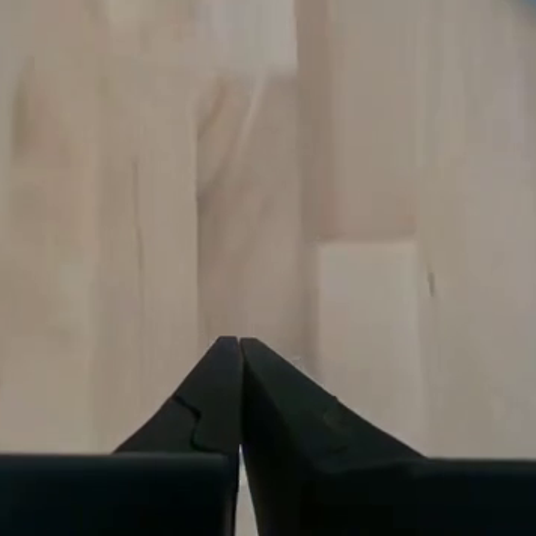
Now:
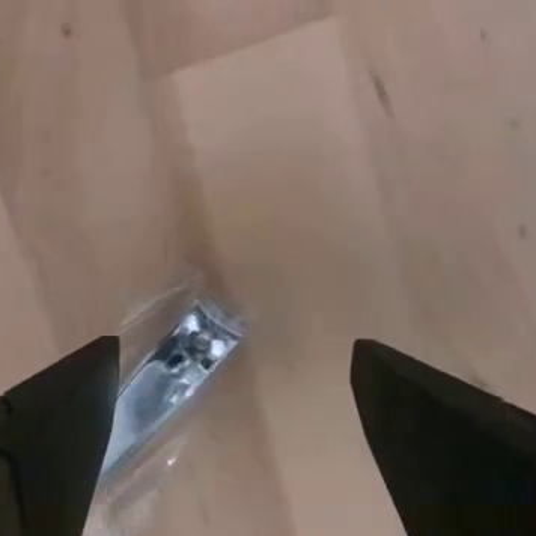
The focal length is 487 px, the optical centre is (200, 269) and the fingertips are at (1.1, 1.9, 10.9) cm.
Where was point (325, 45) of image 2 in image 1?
[407, 255]
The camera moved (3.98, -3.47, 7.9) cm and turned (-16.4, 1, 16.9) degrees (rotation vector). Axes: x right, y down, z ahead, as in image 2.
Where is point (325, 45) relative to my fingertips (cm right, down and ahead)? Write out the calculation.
In image 1: (407, 255)
Lens distortion: small
With the camera's turn undone = (407, 255) rotated by (16.4, -1, -16.9) degrees = (376, 49)
Parallax in x = 376 - 325 = 51 px
Pixels from centre = 376 - 200 = 176 px
Depth = (focal length * move right - pixels from centre * move ahead) / parallax = (487 * 3.98 - 176 * 7.9) / 51 = (1938.26 - 1390.4) / 51 = 547.86 / 51 = 10.7 cm
Right of the camera = (x - centre x) * depth / focal length = (325 - 200) * 10.7 / 487 = 2.7 cm
Down from the camera = (y - centre y) * depth / focal length = (45 - 269) * 10.7 / 487 = -4.9 cm
From the fingertips = (right, down, depth) - fingertips = (2.7, -4.9, 10.7) - (1.1, 1.9, 10.9) = (1.6, -6.8, -0.2) cm
Would closing now pinch that exact spot? no
